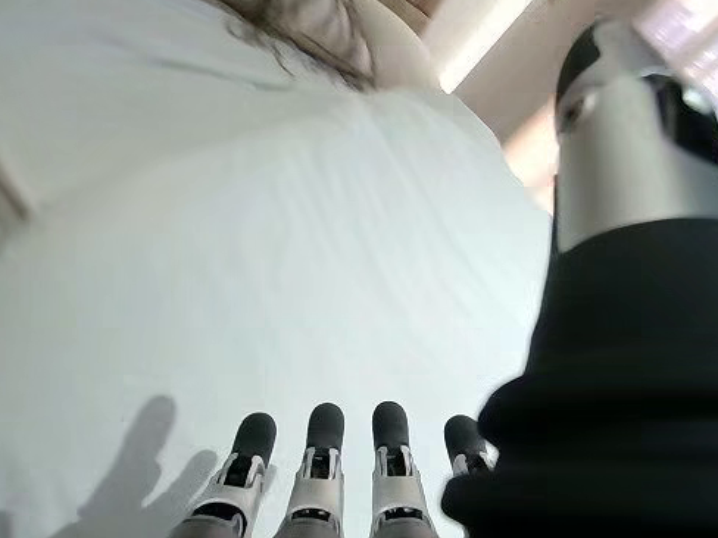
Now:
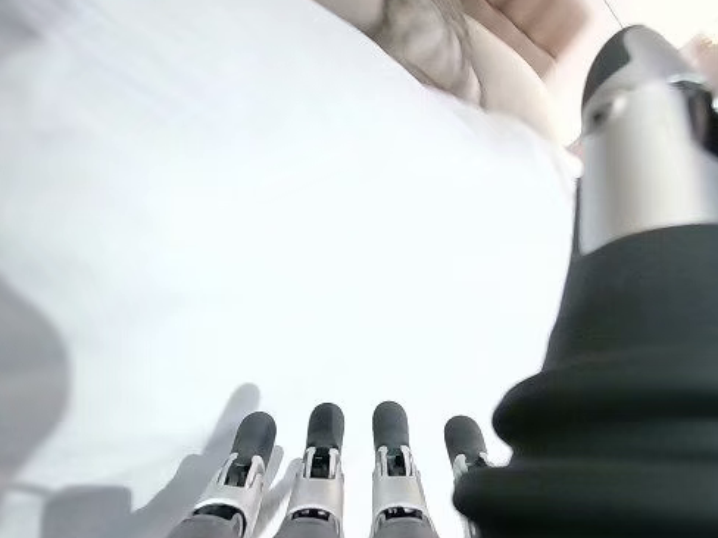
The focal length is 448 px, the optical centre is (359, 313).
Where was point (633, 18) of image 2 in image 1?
out of view
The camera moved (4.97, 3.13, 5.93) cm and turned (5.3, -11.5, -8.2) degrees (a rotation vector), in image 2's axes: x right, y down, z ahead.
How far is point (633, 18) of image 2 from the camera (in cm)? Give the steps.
Same point in image 1: out of view, so can't triangulate
Depth by eye ≈ 169.5 cm
